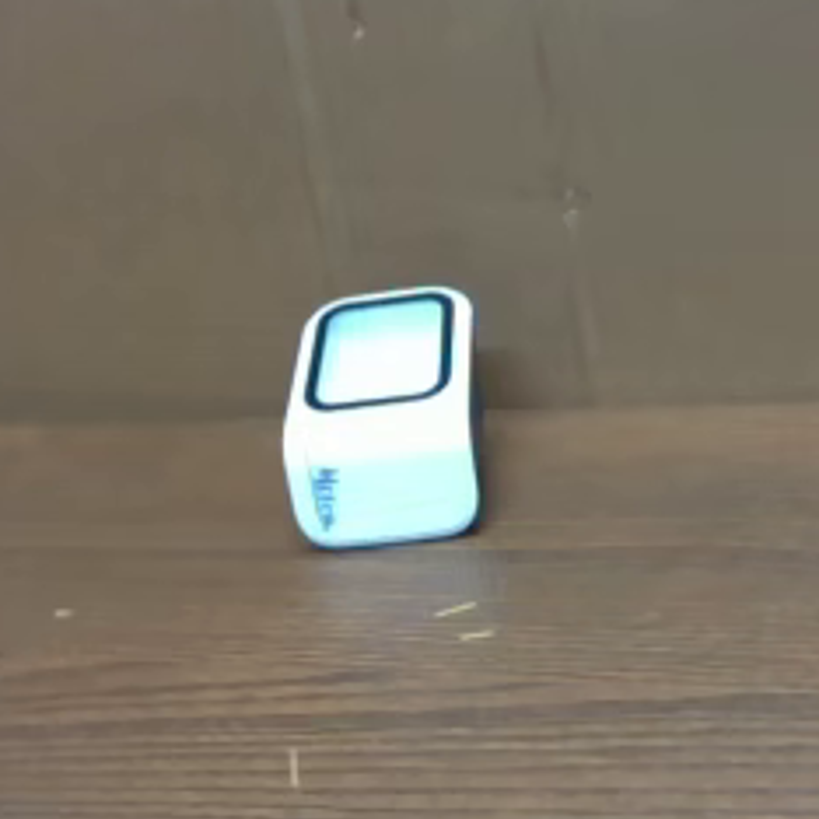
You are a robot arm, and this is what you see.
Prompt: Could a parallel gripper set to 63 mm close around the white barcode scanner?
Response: no

